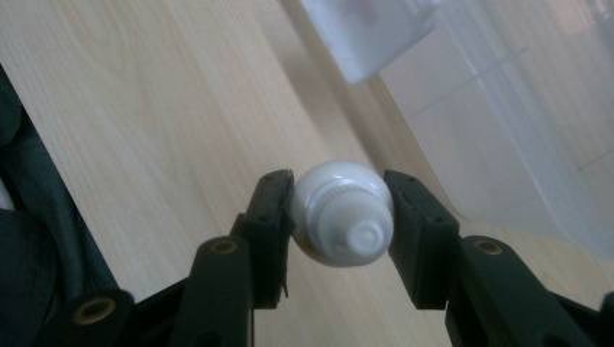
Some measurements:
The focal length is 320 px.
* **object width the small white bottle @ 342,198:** 2.7cm.
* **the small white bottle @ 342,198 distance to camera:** 7.8cm.
